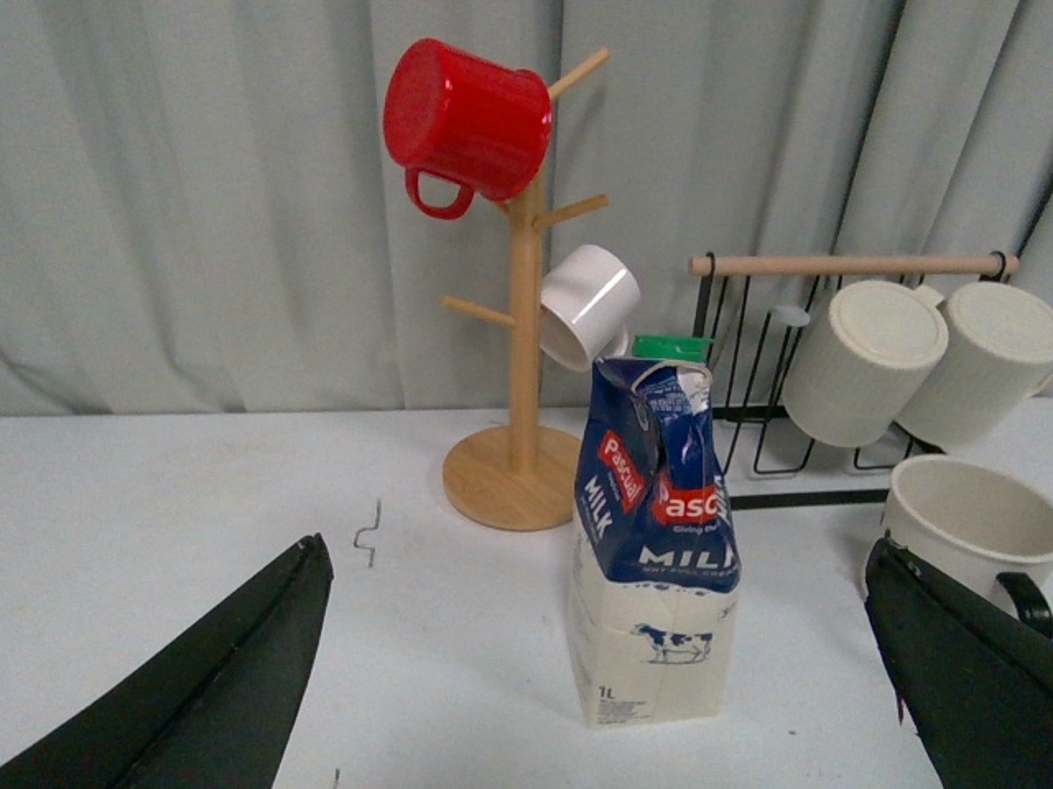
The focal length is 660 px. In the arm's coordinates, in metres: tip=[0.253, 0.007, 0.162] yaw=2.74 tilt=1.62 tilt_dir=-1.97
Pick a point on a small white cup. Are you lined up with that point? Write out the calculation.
Small white cup: at (589, 295)
Where the gripper would land if it went straight down: below the picture
Gap right in the picture ≈ 0.037 m
Gap up in the picture ≈ 0.358 m
Picture right, in the arm's axes = (cos(yaw), sin(yaw)) = (cos(2.74), sin(2.74)) = (-0.920, 0.391)
Picture up, in the arm's axes = (-sin(yaw), cos(yaw)) = (-0.391, -0.920)
Move = gap right * picture right + gap up * picture up = 0.037 * (-0.920, 0.391) + 0.358 * (-0.391, -0.920) = (-0.174, -0.315) m
Goal = tip + move = (0.253, 0.007) + (-0.174, -0.315) = (0.079, -0.308) m
Length of the move = sqrt((-0.174)^2 + (-0.315)^2) = 0.360 m
Lined up (within 0.02 m)? 0.360 >= 0.02, so no
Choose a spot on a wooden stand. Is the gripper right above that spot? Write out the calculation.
Wooden stand: at (505, 475)
Where the gripper would land if it went straight down: below the picture
Gap right in the picture ≈ -0.018 m
Gap up in the picture ≈ 0.346 m
Picture right, in the arm's axes = (cos(yaw), sin(yaw)) = (cos(2.74), sin(2.74)) = (-0.920, 0.391)
Picture up, in the arm's axes = (-sin(yaw), cos(yaw)) = (-0.391, -0.920)
Move = gap right * picture right + gap up * picture up = -0.018 * (-0.920, 0.391) + 0.346 * (-0.391, -0.920) = (-0.119, -0.325) m
Goal = tip + move = (0.253, 0.007) + (-0.119, -0.325) = (0.134, -0.318) m
Length of the move = sqrt((-0.119)^2 + (-0.325)^2) = 0.346 m
Lined up (within 0.02 m)? 0.346 >= 0.02, so no
